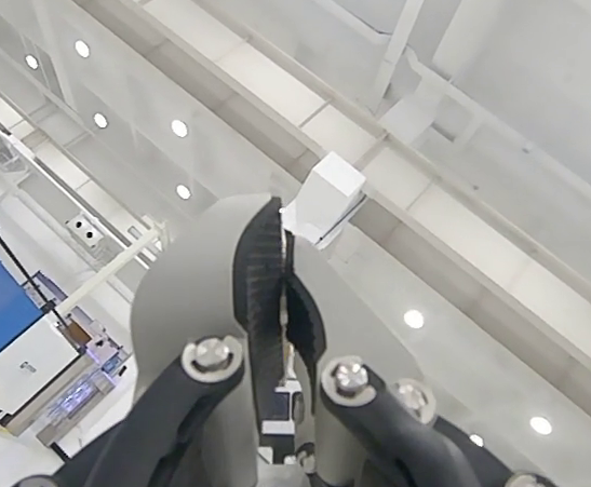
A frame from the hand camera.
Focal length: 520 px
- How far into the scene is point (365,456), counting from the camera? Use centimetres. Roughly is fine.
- Around 9 centimetres.
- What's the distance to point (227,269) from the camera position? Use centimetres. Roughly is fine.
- Depth: 11 centimetres.
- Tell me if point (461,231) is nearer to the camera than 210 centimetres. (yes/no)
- No
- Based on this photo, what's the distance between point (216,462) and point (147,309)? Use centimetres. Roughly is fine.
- The distance is about 4 centimetres.
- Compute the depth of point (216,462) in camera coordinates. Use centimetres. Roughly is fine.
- Estimated at 10 centimetres.
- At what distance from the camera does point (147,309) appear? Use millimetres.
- 118 millimetres or so.
